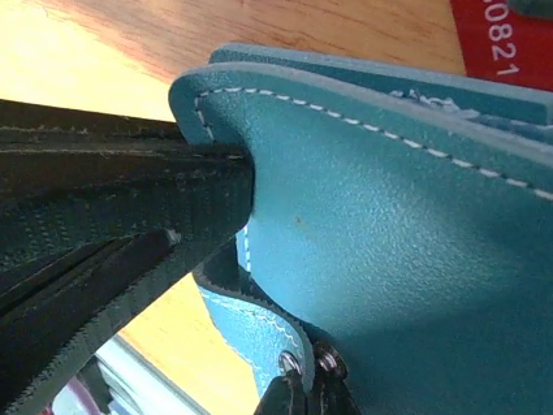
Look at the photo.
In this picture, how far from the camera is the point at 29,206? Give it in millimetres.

57 millimetres

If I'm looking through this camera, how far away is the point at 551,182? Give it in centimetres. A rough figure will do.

5 centimetres

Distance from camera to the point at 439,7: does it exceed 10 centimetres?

no

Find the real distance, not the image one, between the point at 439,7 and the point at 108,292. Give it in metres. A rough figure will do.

0.06 metres

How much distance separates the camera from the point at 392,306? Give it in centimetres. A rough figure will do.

7 centimetres

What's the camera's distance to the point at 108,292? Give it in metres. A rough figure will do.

0.08 metres

